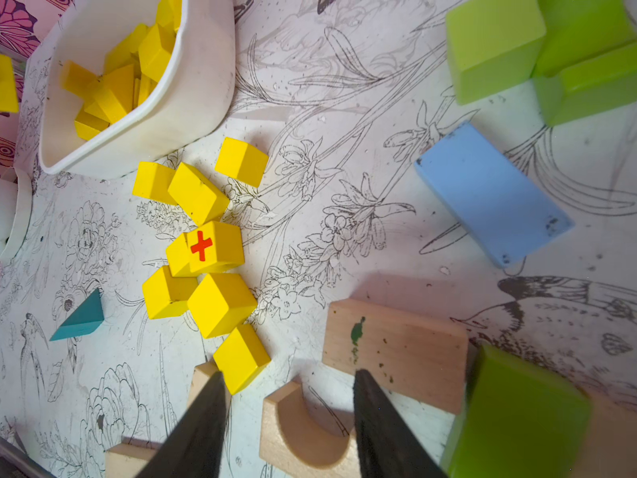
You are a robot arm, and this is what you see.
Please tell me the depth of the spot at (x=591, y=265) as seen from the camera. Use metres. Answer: Looks like 0.125 metres.
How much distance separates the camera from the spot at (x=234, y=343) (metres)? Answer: About 0.180 metres.
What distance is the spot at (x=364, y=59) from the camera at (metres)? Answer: It's 0.179 metres away.
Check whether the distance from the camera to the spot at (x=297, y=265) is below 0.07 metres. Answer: no
